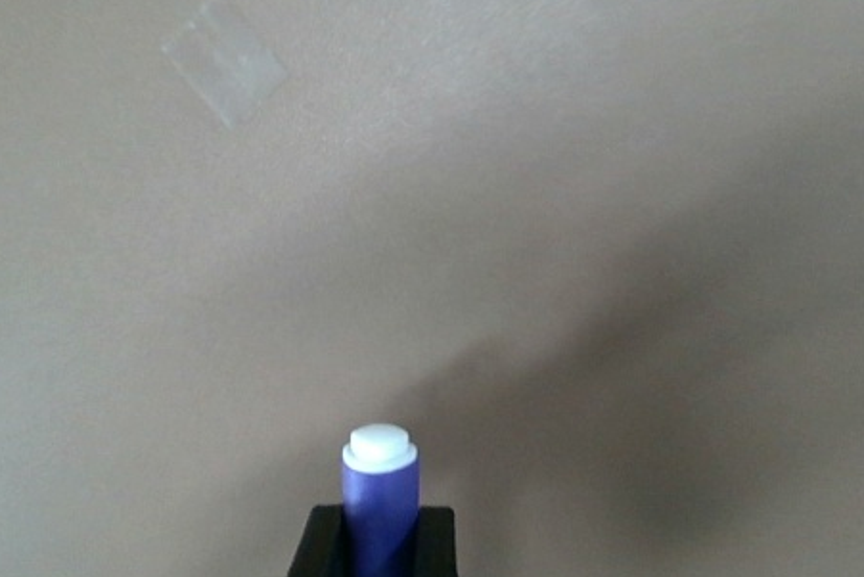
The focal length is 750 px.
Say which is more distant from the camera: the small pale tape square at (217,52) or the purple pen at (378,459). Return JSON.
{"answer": "small pale tape square"}
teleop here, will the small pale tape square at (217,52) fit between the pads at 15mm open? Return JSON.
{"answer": false}
